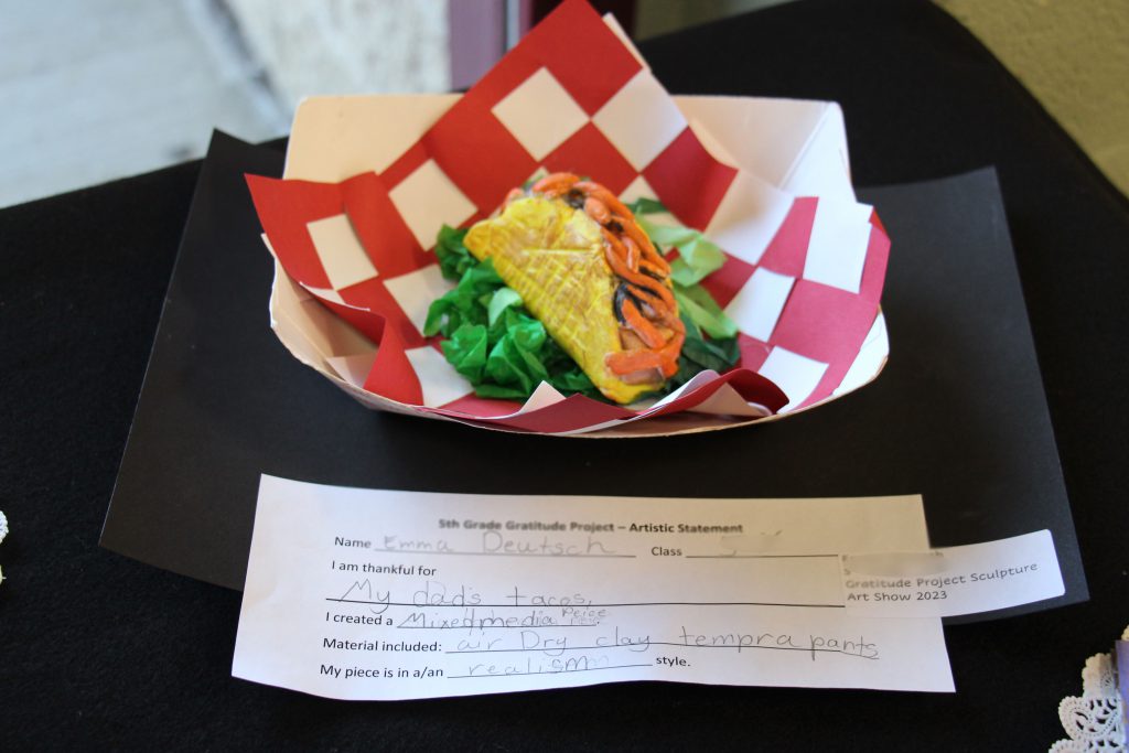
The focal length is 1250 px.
The 3D distance between the white artistic statement card seen at (x=571, y=595) and pixel (x=597, y=372) comes to 3.0 inches.
The estimated depth of the clay taco sculpture from the camera is 16.5 inches.
Seen from the camera, the white artistic statement card seen at (x=571, y=595) lies at a depth of 15.3 inches.
A straight line from the clay taco sculpture seen at (x=589, y=281) to the black paper mat seen at (x=860, y=438) would be 4.2 inches long.
Relative to the camera, pixel (x=927, y=385) sits at a depth of 17.3 inches.
